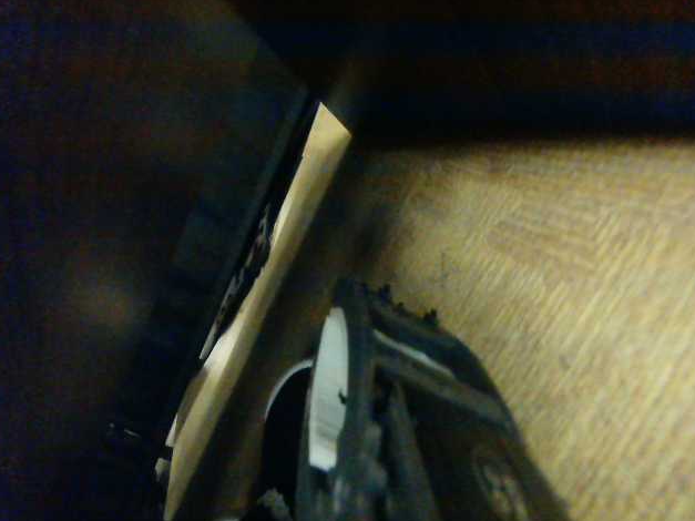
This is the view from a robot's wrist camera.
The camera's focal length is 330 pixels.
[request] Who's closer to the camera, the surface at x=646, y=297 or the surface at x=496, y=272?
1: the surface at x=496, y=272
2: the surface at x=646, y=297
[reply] 2
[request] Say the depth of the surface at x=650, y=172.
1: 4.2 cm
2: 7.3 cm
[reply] 2
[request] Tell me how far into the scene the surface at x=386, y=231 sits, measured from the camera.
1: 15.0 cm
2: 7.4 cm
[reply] 1
